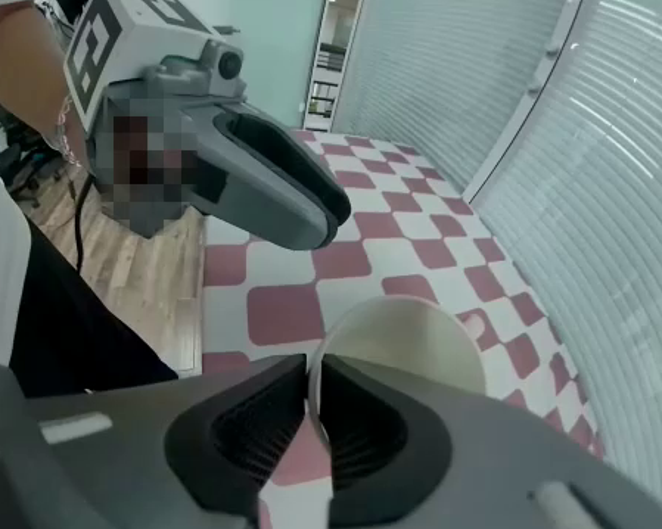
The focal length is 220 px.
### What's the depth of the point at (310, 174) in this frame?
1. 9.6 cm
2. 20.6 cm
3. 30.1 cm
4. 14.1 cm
4

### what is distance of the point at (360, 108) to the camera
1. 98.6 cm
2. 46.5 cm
1

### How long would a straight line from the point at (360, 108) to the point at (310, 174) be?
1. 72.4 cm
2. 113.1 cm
2

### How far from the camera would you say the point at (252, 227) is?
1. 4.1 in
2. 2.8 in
1

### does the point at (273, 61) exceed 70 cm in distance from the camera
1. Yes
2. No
1

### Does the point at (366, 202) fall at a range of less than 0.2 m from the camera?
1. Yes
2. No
2

